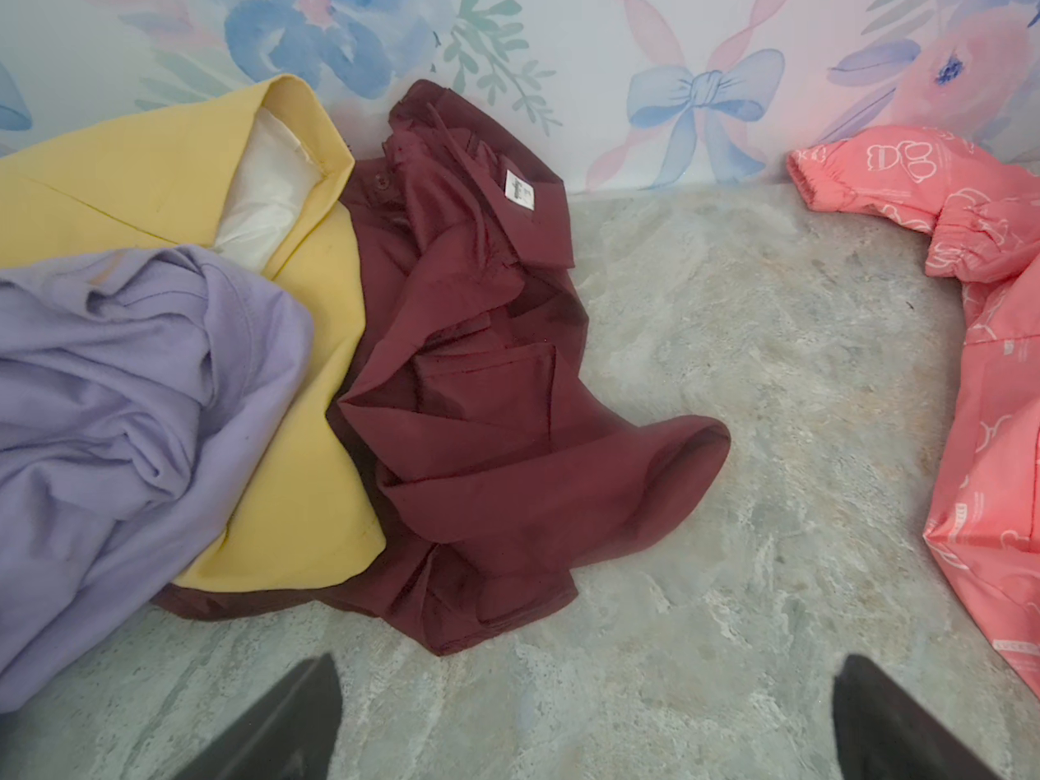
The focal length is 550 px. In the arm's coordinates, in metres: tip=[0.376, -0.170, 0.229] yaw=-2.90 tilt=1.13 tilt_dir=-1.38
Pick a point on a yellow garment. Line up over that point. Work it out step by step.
Yellow garment: at (128, 183)
Where the gripper would land: (540, 775)
Gap right in the image ≈ -0.241 m
Gap up in the image ≈ 0.248 m
Image right, in the arm's axes = (cos(yaw), sin(yaw)) = (cos(-2.90), sin(-2.90)) = (-0.971, -0.239)
Image up, in the arm's axes = (-sin(yaw), cos(yaw)) = (0.239, -0.971)
Move = gap right × image right + gap up × image up = -0.241 × (-0.971, -0.239) + 0.248 × (0.239, -0.971) = (0.293, -0.183) m
New position = tip + move = (0.376, -0.170) + (0.293, -0.183) = (0.669, -0.353) m
Distance to move = √(0.293² + (-0.183)²) = 0.345 m
Lined up already (within 0.02 m)? 0.345 ≥ 0.02, so no
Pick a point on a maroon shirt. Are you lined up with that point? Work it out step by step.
Maroon shirt: at (517, 485)
Where the gripper would land: (540, 775)
Gap right in the image ≈ -0.018 m
Gap up in the image ≈ 0.111 m
Image right, in the arm's axes = (cos(yaw), sin(yaw)) = (cos(-2.90), sin(-2.90)) = (-0.971, -0.239)
Image up, in the arm's axes = (-sin(yaw), cos(yaw)) = (0.239, -0.971)
Move = gap right × image right + gap up × image up = -0.018 × (-0.971, -0.239) + 0.111 × (0.239, -0.971) = (0.044, -0.103) m
New position = tip + move = (0.376, -0.170) + (0.044, -0.103) = (0.420, -0.273) m
Distance to move = √(0.044² + (-0.103)²) = 0.112 m
Lined up (within 0.02 m)? 0.112 ≥ 0.02, so no
